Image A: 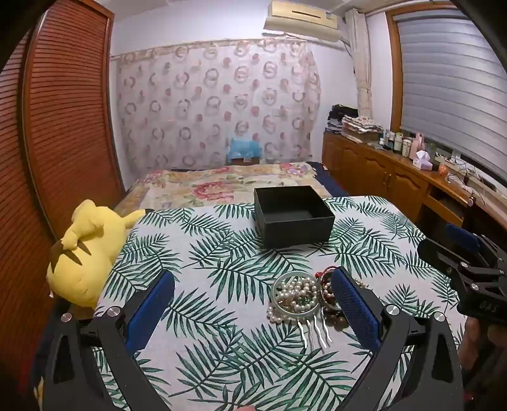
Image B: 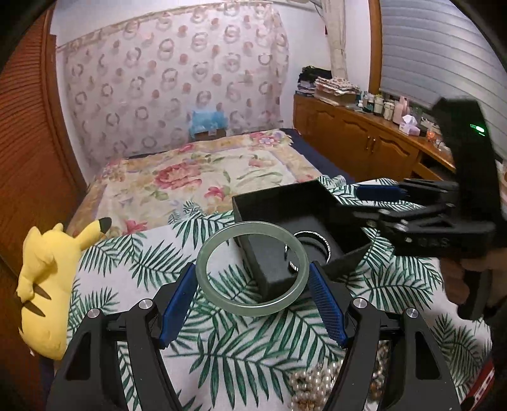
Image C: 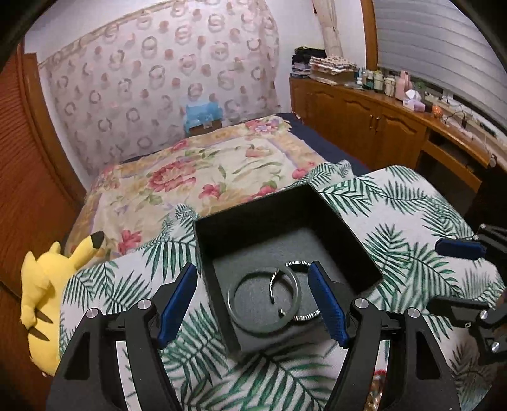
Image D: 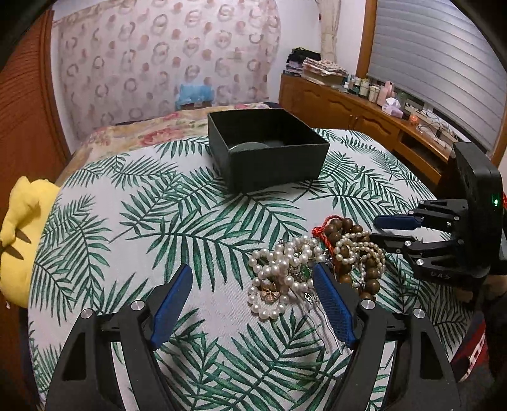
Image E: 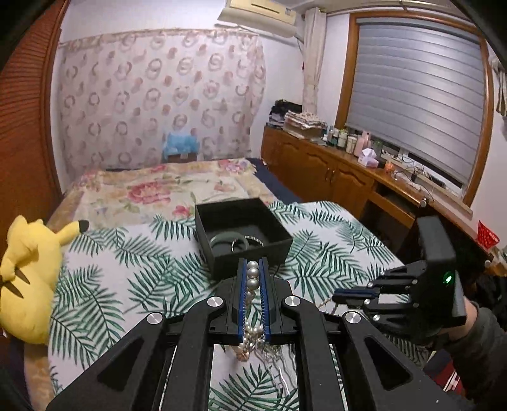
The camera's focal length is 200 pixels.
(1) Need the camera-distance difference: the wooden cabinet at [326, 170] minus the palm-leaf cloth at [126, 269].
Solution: The range offset of the wooden cabinet at [326, 170] beyond the palm-leaf cloth at [126, 269] is 1.249 m.
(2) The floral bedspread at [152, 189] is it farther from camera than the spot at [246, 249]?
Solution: yes
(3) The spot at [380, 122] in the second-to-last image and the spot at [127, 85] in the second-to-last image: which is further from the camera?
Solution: From the camera's viewpoint, the farther of the spot at [380, 122] in the second-to-last image and the spot at [127, 85] in the second-to-last image is the spot at [127, 85] in the second-to-last image.
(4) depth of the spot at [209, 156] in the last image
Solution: The z-distance from the camera to the spot at [209, 156] in the last image is 2.092 m.
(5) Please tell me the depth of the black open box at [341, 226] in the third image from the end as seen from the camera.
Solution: The camera's distance to the black open box at [341, 226] in the third image from the end comes out to 0.165 m.
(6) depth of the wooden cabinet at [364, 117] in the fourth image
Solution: From where the picture was taken, the wooden cabinet at [364, 117] in the fourth image is about 1.108 m away.
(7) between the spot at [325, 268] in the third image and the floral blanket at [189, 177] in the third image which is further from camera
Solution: Of the spot at [325, 268] in the third image and the floral blanket at [189, 177] in the third image, the one farther from the camera is the floral blanket at [189, 177] in the third image.
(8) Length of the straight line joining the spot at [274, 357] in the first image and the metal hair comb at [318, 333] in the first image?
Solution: The straight-line distance between the spot at [274, 357] in the first image and the metal hair comb at [318, 333] in the first image is 0.064 m.
